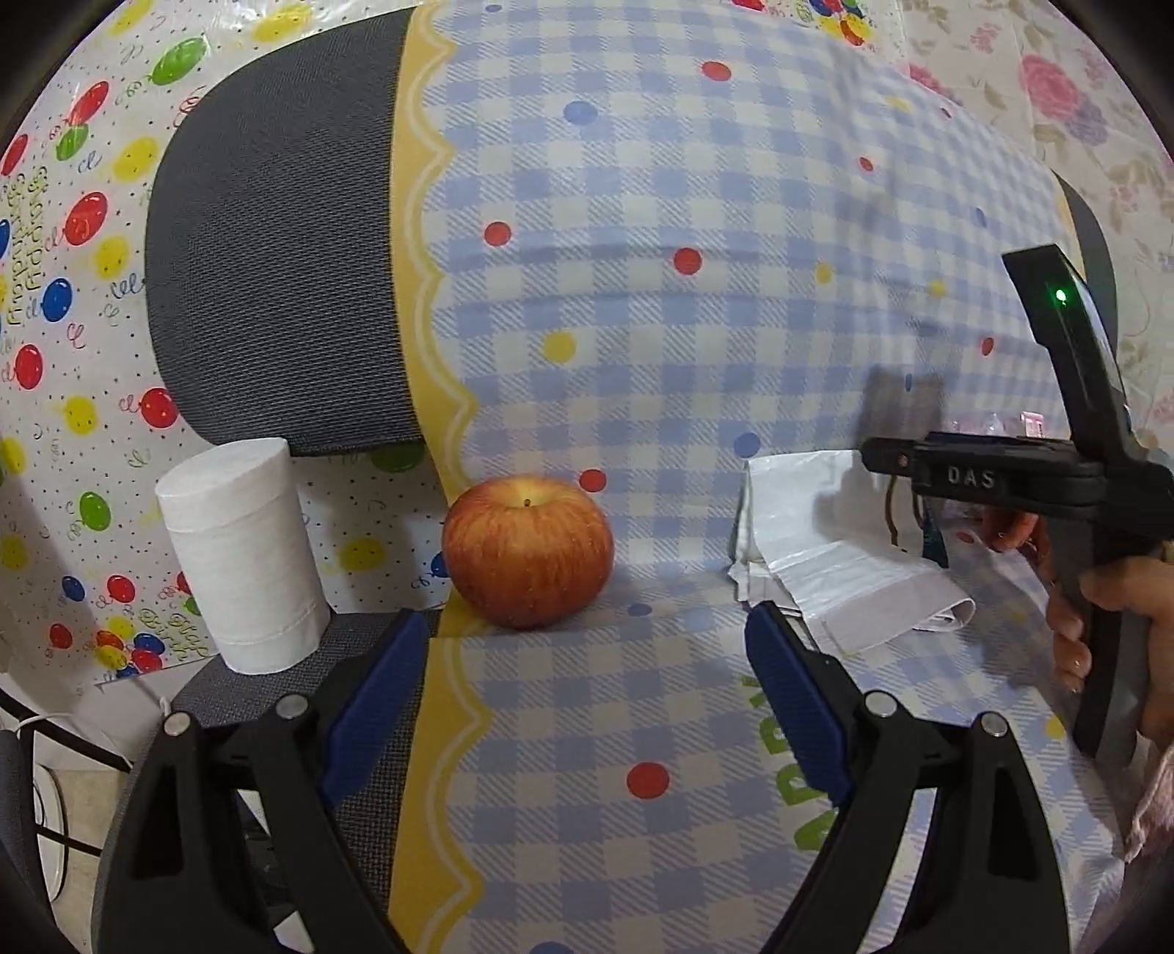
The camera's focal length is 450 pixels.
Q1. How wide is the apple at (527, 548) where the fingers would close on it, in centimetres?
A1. 7.8 centimetres

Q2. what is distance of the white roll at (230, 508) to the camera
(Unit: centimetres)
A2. 14.8 centimetres

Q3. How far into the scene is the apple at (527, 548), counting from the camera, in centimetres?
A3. 18.9 centimetres

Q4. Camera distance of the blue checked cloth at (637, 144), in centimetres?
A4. 15.8 centimetres

